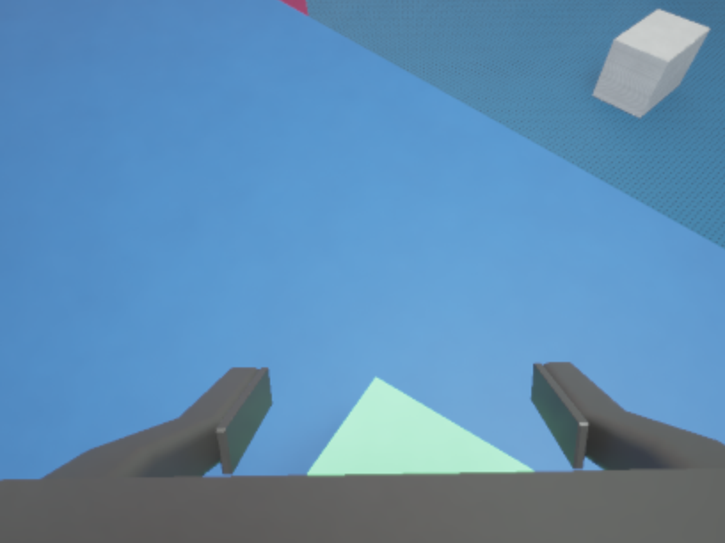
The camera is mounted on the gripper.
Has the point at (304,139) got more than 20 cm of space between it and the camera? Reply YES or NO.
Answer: YES
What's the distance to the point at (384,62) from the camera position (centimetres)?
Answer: 51.2 cm
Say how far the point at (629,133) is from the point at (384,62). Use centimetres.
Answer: 143.2 cm
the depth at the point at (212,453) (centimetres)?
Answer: 9.1 cm
